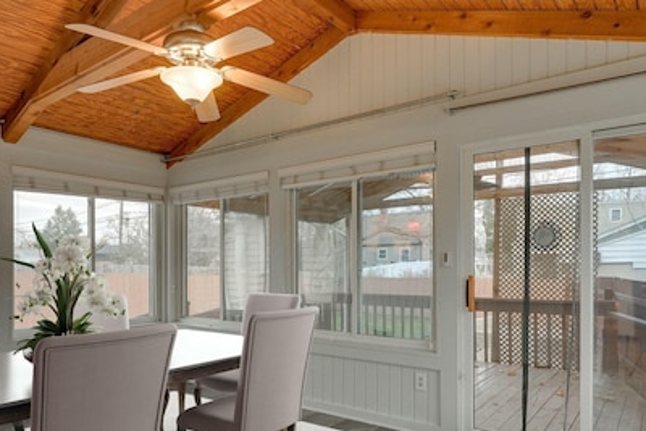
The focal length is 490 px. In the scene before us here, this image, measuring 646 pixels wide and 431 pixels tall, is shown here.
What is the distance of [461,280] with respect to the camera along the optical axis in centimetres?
337

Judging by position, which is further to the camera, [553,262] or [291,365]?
[553,262]

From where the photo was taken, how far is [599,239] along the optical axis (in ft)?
9.69

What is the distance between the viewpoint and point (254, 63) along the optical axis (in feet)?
14.2

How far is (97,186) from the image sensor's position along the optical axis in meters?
4.92

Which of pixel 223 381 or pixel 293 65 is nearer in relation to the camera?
pixel 223 381

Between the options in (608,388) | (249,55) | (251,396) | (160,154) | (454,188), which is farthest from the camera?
(160,154)

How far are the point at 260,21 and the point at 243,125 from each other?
121 cm

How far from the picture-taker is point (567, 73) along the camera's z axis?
10.1 ft

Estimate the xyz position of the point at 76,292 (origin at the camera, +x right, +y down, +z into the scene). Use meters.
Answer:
(-1.16, 0.37, 2.24)

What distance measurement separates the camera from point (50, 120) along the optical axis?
175 inches

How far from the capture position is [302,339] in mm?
2538

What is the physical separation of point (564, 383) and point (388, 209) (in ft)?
5.66

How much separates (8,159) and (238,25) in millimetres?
2364

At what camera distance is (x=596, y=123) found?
9.72 feet

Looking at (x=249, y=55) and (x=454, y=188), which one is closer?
(x=454, y=188)

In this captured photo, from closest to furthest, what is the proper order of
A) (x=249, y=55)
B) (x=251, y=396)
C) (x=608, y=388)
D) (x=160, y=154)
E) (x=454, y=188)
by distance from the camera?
(x=251, y=396)
(x=608, y=388)
(x=454, y=188)
(x=249, y=55)
(x=160, y=154)

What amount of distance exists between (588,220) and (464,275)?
0.84 metres

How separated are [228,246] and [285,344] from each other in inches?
108

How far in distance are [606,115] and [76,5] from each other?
11.3ft

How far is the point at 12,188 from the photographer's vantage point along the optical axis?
4.27 m

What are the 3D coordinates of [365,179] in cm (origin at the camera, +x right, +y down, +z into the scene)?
(35, -28, 402)

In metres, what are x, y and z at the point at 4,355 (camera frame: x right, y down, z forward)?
(-1.80, 0.80, 2.64)
